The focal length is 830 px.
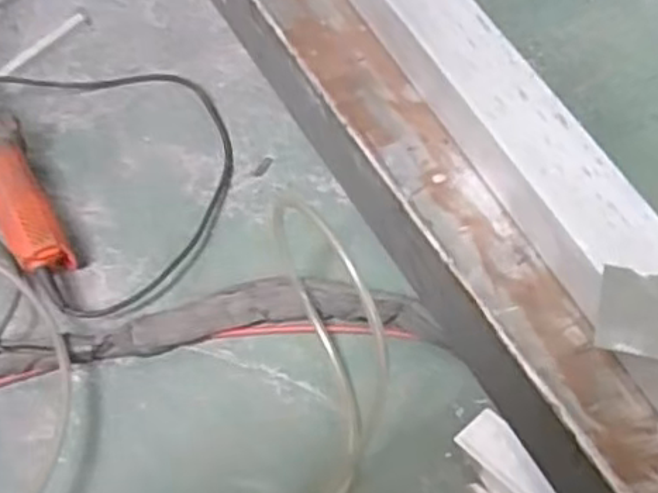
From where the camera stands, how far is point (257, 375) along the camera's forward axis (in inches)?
35.35

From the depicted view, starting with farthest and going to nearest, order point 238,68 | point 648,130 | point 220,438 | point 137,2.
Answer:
1. point 137,2
2. point 238,68
3. point 648,130
4. point 220,438

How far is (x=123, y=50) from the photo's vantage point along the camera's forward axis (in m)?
1.12

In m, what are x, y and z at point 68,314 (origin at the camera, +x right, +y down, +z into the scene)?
(-0.287, 0.076, 0.927)

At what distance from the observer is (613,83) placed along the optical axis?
1019mm

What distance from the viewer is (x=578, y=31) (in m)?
1.07

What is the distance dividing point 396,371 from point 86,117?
530mm

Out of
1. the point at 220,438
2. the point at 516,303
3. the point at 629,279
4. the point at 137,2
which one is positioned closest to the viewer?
the point at 629,279

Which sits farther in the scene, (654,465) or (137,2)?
(137,2)

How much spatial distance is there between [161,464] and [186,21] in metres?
0.61

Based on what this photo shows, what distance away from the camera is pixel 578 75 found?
1028mm

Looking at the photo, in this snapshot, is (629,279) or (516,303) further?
(516,303)

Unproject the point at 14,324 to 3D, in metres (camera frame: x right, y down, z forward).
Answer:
(-0.350, 0.088, 0.942)

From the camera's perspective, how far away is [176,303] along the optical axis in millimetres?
938

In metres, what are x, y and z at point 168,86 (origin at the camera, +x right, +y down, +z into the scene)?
(-0.208, -0.208, 1.098)

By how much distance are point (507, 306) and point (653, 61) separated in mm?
661

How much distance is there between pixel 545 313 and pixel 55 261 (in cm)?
64.0

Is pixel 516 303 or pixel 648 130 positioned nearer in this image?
pixel 516 303

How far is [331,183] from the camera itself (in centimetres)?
98.5

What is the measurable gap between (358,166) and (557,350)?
19.2 cm

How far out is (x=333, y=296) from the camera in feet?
2.92

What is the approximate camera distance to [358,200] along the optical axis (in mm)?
604

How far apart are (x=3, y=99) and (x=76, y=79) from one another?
0.09 m
